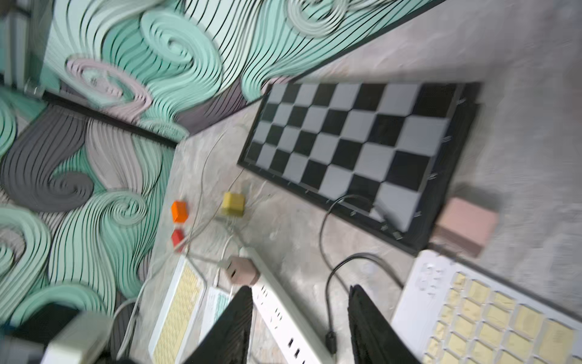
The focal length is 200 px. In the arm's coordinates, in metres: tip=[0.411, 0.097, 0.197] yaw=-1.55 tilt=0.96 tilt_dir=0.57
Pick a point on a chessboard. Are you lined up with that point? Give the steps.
Chessboard: pixel (370, 140)
Going straight down, the gripper lands at: (396, 269)
Gap right in the image ≈ -0.004 m
Gap up in the image ≈ 0.145 m
Image right, in the arm's axes = (cos(yaw), sin(yaw)) = (cos(-1.55), sin(-1.55)) = (0.021, -1.000)
Image up, in the arm's axes = (-sin(yaw), cos(yaw)) = (1.000, 0.021)
Move = gap right × image right + gap up × image up = -0.004 × (0.021, -1.000) + 0.145 × (1.000, 0.021) = (0.145, 0.007) m
Target = tip + move = (0.411, 0.097) + (0.145, 0.007) = (0.556, 0.104) m
Distance to move = √(0.145² + 0.007²) = 0.145 m
Lined up (within 0.02 m)? 0.145 ≥ 0.02, so no
